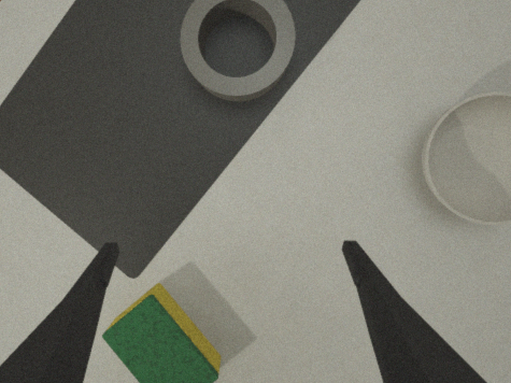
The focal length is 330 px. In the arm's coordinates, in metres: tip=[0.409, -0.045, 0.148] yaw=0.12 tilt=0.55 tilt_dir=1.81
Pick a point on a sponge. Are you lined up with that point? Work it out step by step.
Sponge: pixel (164, 350)
Going straight down, the gripper lands at: (243, 178)
Gap right in the image ~ -0.086 m
Gap up in the image ~ -0.178 m
Image right, in the arm's axes = (cos(yaw), sin(yaw)) = (cos(0.12), sin(0.12)) = (0.993, 0.120)
Image up, in the arm's axes = (-sin(yaw), cos(yaw)) = (-0.120, 0.993)
Move = gap right * image right + gap up * image up = -0.086 * (0.993, 0.120) + (-0.178) * (-0.120, 0.993) = (-0.064, -0.187) m
Target = tip + move = (0.409, -0.045) + (-0.064, -0.187) = (0.345, -0.232) m
Length of the move = sqrt((-0.064)**2 + (-0.187)**2) = 0.198 m
Lined up (within 0.02 m)? 0.198 >= 0.02, so no
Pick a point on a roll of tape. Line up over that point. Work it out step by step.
Roll of tape: pixel (224, 9)
Going straight down, the gripper lands at: (243, 178)
Gap right in the image ~ -0.017 m
Gap up in the image ~ 0.177 m
Image right, in the arm's axes = (cos(yaw), sin(yaw)) = (cos(0.12), sin(0.12)) = (0.993, 0.120)
Image up, in the arm's axes = (-sin(yaw), cos(yaw)) = (-0.120, 0.993)
Move = gap right * image right + gap up * image up = -0.017 * (0.993, 0.120) + 0.177 * (-0.120, 0.993) = (-0.038, 0.174) m
Target = tip + move = (0.409, -0.045) + (-0.038, 0.174) = (0.371, 0.129) m
Length of the move = sqrt((-0.038)**2 + 0.174**2) = 0.178 m
Lined up before moving (within 0.02 m)? 0.178 >= 0.02, so no
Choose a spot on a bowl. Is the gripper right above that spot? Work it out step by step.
Bowl: pixel (478, 158)
Going straight down, the gripper lands at: (243, 178)
Gap right in the image ~ 0.244 m
Gap up in the image ~ 0.020 m
Image right, in the arm's axes = (cos(yaw), sin(yaw)) = (cos(0.12), sin(0.12)) = (0.993, 0.120)
Image up, in the arm's axes = (-sin(yaw), cos(yaw)) = (-0.120, 0.993)
Move = gap right * image right + gap up * image up = 0.244 * (0.993, 0.120) + 0.020 * (-0.120, 0.993) = (0.240, 0.049) m
Target = tip + move = (0.409, -0.045) + (0.240, 0.049) = (0.649, 0.004) m
Length of the move = sqrt(0.240**2 + 0.049**2) = 0.245 m
Lined up (within 0.02 m)? 0.245 >= 0.02, so no
